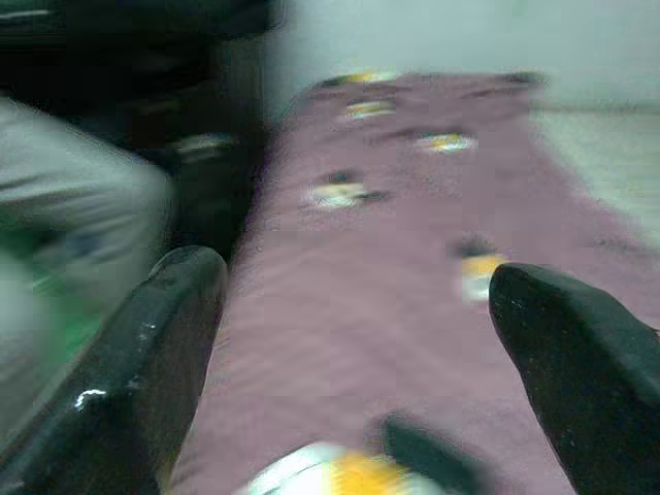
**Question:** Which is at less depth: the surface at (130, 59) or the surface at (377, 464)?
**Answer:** surface at (377, 464)

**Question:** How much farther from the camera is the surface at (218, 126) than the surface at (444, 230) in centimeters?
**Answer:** 28.8

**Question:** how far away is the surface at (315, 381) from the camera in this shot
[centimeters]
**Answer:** 43.0

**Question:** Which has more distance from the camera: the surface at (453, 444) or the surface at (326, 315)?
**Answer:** surface at (326, 315)

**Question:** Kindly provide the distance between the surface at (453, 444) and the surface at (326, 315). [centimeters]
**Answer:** 20.4

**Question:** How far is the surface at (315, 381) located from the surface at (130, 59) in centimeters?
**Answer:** 80.5

